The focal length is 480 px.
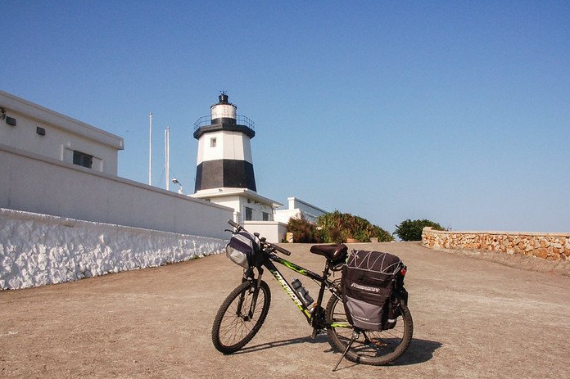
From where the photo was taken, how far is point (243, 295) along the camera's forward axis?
487 cm

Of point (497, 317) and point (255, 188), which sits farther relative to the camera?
point (255, 188)

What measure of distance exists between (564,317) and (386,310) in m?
4.44

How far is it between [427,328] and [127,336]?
372 cm

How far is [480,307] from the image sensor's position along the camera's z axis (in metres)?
7.94

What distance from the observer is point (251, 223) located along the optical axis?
27895 millimetres

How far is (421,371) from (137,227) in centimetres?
1239

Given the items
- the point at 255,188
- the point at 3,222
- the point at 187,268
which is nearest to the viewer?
the point at 3,222

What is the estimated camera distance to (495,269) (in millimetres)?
14225

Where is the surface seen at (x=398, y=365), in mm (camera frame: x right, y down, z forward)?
(1077, 1674, 4489)

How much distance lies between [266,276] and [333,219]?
16.6m

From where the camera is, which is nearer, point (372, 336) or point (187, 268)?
point (372, 336)

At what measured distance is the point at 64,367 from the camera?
165 inches

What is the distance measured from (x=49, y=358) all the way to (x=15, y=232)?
699 centimetres

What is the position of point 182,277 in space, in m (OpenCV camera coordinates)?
(-2.71, 2.33, 12.44)

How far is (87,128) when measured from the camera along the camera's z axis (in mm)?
18543

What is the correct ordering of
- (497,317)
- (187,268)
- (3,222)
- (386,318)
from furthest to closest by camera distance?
(187,268) → (3,222) → (497,317) → (386,318)

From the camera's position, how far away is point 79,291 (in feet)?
31.9

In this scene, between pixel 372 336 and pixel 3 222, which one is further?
pixel 3 222

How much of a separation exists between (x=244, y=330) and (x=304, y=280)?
606cm

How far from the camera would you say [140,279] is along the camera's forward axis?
12028 mm

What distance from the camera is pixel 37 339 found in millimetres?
5188

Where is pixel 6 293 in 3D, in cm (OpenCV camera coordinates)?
(-557, 208, 938)
